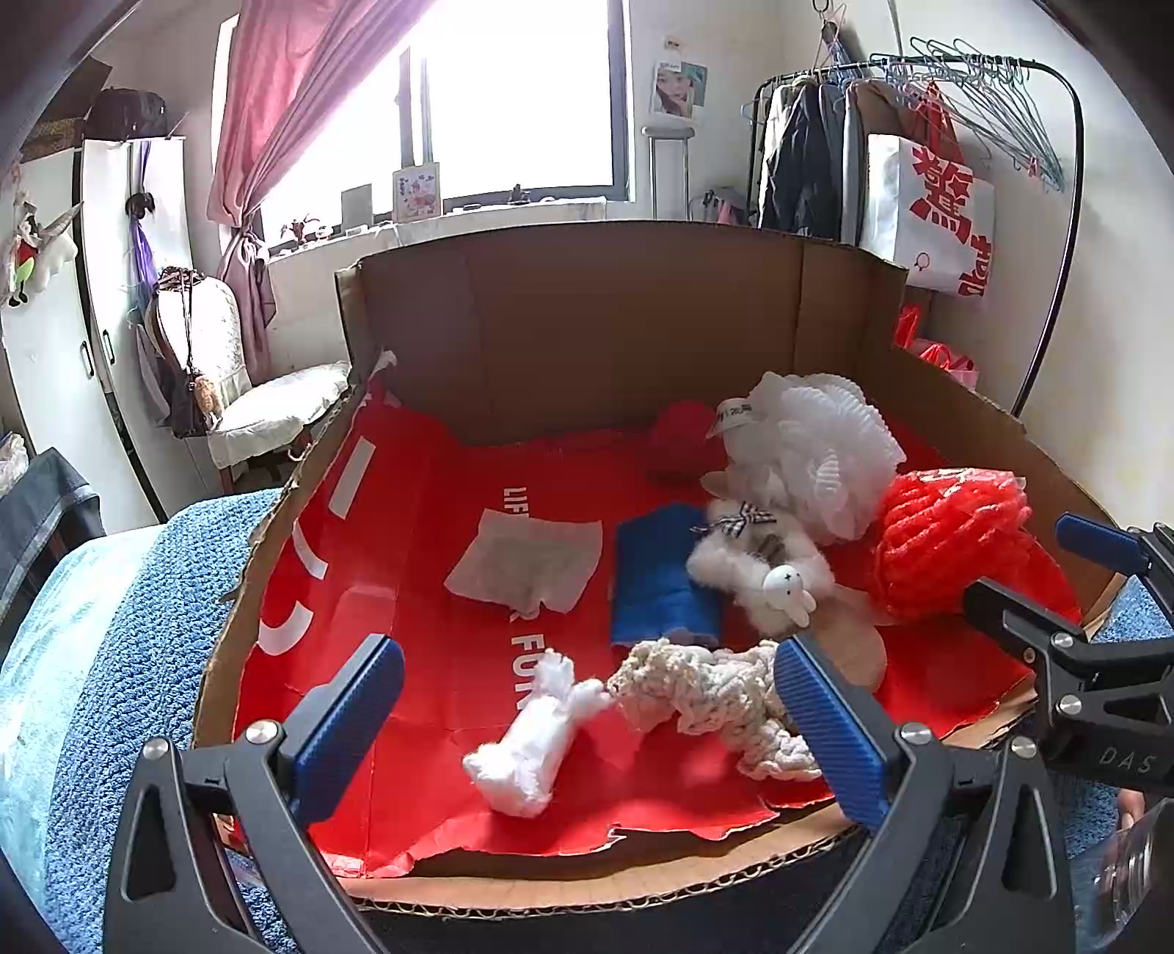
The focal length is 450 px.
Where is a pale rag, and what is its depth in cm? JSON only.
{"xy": [525, 562], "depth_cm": 19.3}
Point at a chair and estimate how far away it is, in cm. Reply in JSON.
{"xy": [257, 412], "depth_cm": 118.9}
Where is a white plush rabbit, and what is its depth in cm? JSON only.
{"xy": [764, 566], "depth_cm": 15.6}
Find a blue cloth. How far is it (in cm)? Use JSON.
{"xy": [661, 580], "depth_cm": 17.0}
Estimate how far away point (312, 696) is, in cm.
7.4
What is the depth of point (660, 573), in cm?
17.3
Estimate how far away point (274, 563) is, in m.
0.12
